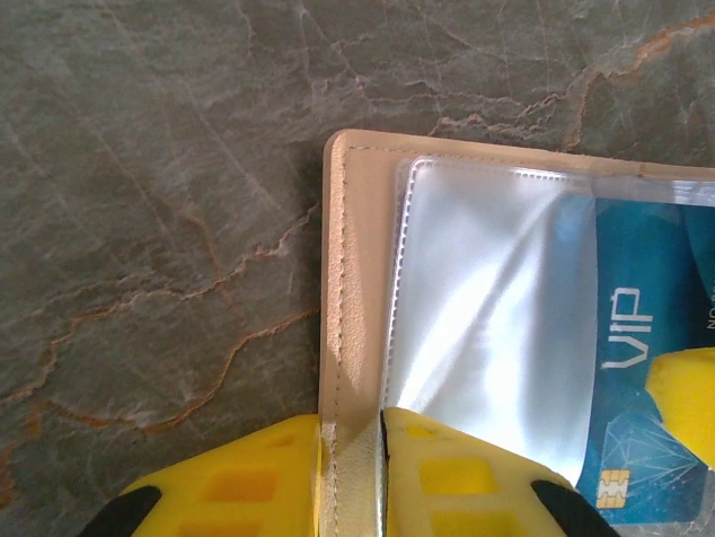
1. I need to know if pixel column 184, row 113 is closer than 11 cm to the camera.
yes
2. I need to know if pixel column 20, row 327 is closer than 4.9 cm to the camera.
no
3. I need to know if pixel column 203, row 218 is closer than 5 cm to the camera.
no
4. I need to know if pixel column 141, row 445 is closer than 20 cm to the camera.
yes
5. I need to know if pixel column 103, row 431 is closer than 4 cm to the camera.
no
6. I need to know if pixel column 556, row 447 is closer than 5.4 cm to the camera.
no
